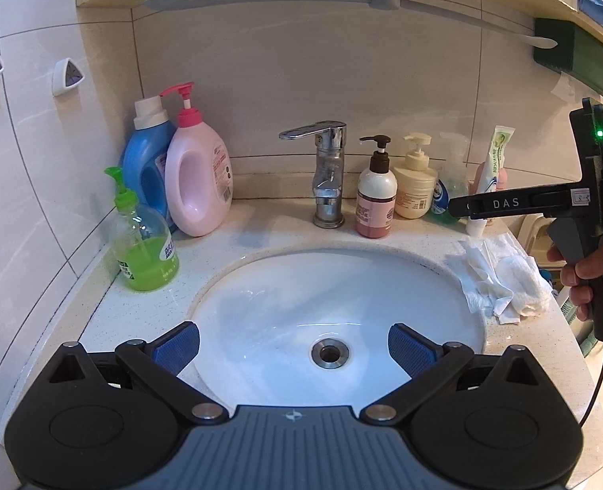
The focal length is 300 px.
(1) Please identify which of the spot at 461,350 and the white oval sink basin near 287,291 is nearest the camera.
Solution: The spot at 461,350
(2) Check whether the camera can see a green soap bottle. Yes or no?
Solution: Yes
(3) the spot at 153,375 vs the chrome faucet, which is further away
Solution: The chrome faucet
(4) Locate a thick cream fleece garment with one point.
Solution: Not visible
